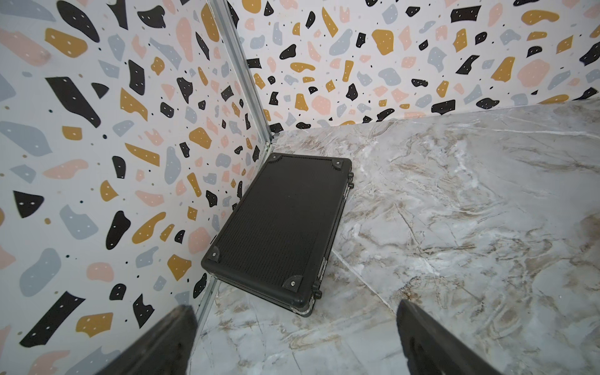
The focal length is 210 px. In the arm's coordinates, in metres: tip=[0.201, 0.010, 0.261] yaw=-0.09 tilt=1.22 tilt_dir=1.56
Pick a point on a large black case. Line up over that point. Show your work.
Large black case: at (267, 254)
Going straight down, the gripper lands at: (334, 371)
Error right in the image: about -0.088 m
Error up in the image: about 0.139 m
Image right, in the arm's axes = (cos(yaw), sin(yaw)) = (cos(-0.09), sin(-0.09)) = (0.996, -0.090)
Image up, in the arm's axes = (-sin(yaw), cos(yaw)) = (0.090, 0.996)
Move = error right * image right + error up * image up = -0.088 * (0.996, -0.090) + 0.139 * (0.090, 0.996) = (-0.075, 0.146) m
Goal = tip + move = (0.201, 0.010) + (-0.075, 0.146) = (0.126, 0.156) m
Length of the move = sqrt((-0.075)^2 + 0.146^2) = 0.164 m
Already lined up (within 0.02 m)? 0.164 >= 0.02, so no
